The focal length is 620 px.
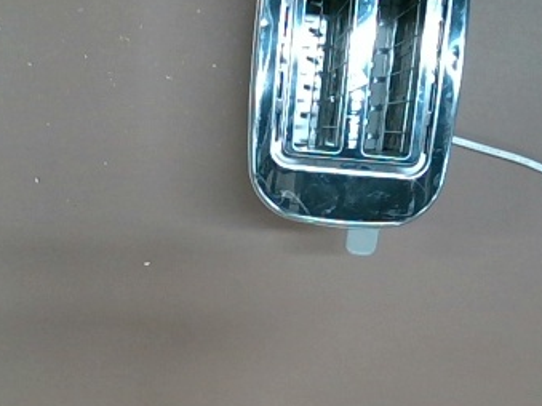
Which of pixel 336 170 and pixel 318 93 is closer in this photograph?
pixel 336 170

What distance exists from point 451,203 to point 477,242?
0.051 metres

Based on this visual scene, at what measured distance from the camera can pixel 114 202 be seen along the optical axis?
650 millimetres

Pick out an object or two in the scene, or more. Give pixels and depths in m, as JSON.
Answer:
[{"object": "toaster", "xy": [363, 51], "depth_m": 0.452}]

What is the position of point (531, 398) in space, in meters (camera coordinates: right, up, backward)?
(0.291, -0.219, -0.680)

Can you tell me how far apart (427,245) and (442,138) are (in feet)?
0.715

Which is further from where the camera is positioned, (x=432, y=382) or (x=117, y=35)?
(x=432, y=382)

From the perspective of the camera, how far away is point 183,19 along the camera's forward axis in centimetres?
62.9

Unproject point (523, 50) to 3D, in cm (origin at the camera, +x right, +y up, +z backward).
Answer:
(25.5, 15.3, -63.4)

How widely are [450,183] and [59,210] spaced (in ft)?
1.347

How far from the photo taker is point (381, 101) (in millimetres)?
517

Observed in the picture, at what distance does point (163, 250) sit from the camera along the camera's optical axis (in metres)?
0.657

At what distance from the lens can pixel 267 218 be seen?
65.4 centimetres

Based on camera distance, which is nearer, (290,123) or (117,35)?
(290,123)

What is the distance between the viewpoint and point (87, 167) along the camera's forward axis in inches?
25.39

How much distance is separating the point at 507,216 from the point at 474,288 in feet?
0.276

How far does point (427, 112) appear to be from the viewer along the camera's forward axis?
464 mm

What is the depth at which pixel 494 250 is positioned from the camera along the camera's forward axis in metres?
0.659
